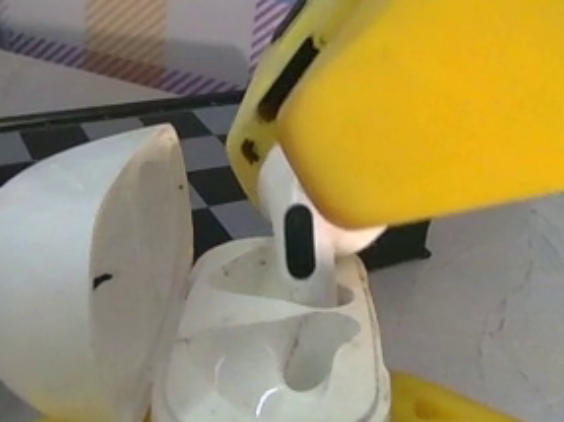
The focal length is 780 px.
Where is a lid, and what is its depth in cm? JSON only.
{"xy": [77, 249], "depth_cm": 5.9}
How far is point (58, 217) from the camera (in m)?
0.062
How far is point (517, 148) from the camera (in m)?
0.073
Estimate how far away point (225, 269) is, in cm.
8.3
